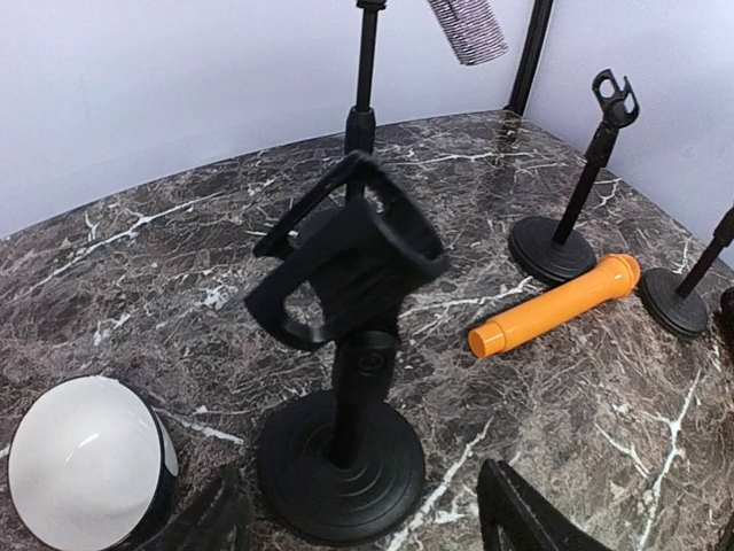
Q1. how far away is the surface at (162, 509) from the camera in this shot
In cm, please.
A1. 17.6

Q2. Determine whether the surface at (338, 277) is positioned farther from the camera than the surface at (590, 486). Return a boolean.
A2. false

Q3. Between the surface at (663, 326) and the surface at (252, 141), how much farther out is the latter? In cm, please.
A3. 20.3

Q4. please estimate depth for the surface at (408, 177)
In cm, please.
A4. 51.4

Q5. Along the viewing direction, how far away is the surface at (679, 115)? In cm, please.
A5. 51.0

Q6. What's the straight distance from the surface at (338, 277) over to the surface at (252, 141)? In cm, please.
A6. 52.5

